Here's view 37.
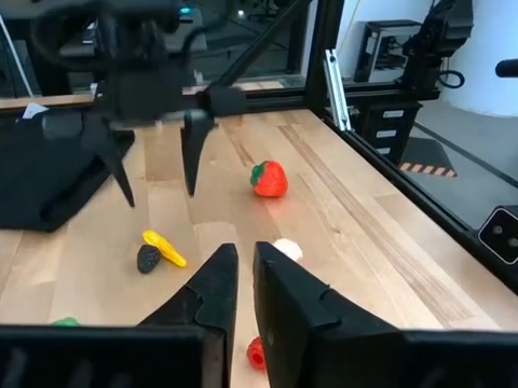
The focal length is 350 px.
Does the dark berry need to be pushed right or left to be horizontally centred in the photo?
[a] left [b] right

b

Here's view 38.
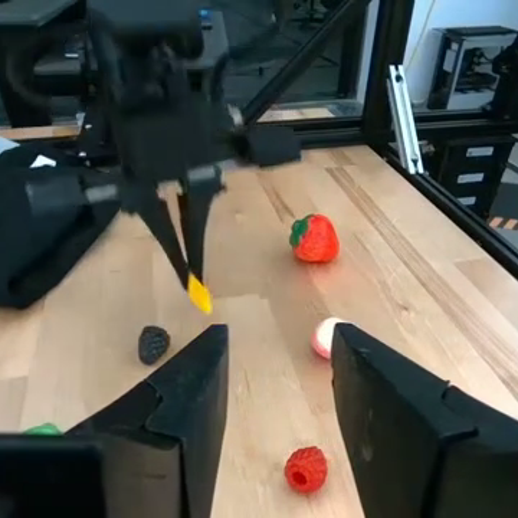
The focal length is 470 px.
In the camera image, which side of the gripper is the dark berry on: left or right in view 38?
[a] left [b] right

a

